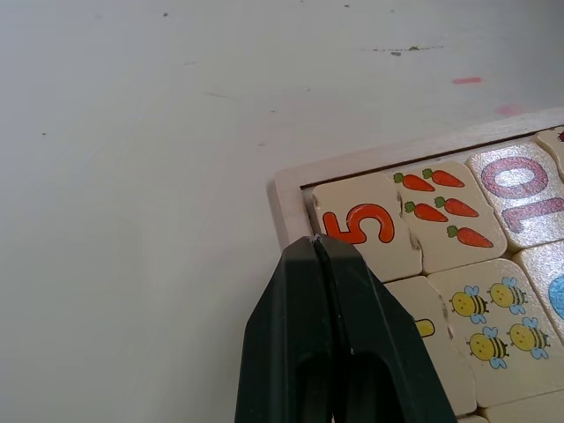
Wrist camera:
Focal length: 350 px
For this image, determine the depth of pixel (516, 308).
Options: 9.6 centimeters | 5.3 centimeters
Answer: 9.6 centimeters
Looking at this photo, what's the depth of pixel (253, 197)?
Options: 6.4 centimeters | 1.8 centimeters | 12.2 centimeters | 3.4 centimeters
Answer: 12.2 centimeters
Give me the depth of pixel (386, 261).
Options: 10.6 centimeters | 5.2 centimeters | 7.5 centimeters
Answer: 10.6 centimeters
Guess how far pixel (388, 166) is from the lens.
Options: 12.4 centimeters | 45.2 centimeters | 86.4 centimeters | 23.7 centimeters
Answer: 12.4 centimeters
Estimate depth: pixel (386, 255).
Options: 55.4 centimeters | 18.5 centimeters | 10.7 centimeters | 32.0 centimeters
Answer: 10.7 centimeters
Depth estimate for pixel (226, 264), please.
Options: 20.1 centimeters | 11.2 centimeters | 6.2 centimeters
Answer: 11.2 centimeters
